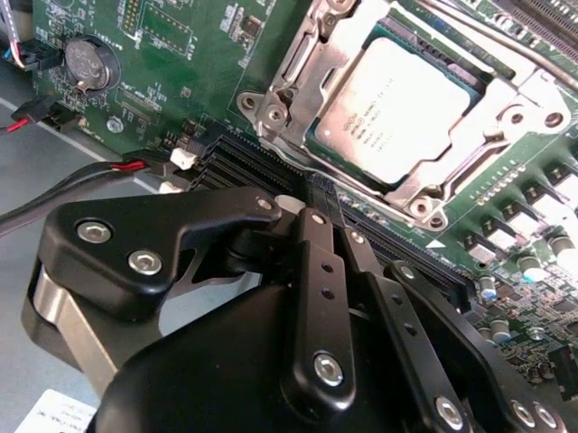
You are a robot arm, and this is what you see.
(1) As seen in the photo, which lies farther from the camera: the surface at column 265, row 134 or the cpu seen at column 397, row 103?
Solution: The surface at column 265, row 134 is more distant.
(2) Does the surface at column 234, row 383 or the surface at column 409, row 223 sit farther from the camera?
Solution: I think the surface at column 409, row 223.
(3) For this image, is the camera closer to the surface at column 347, row 203 or not, when compared with the surface at column 522, row 179? (Y/N)
Solution: N
(4) Along the viewing direction, how far away is the surface at column 228, row 75?
Solution: It's about 0.140 meters away.
(5) I want to know how far the surface at column 301, row 374 is from the camera.
Solution: It's roughly 0.061 meters from the lens.
(6) Length of the straight line joining the surface at column 228, row 75 and the cpu seen at column 397, row 103?
Solution: It comes to 0.066 meters.
(7) Can you measure the surface at column 234, row 383 to the surface at column 409, row 223?
Solution: About 0.117 meters, straight-line.
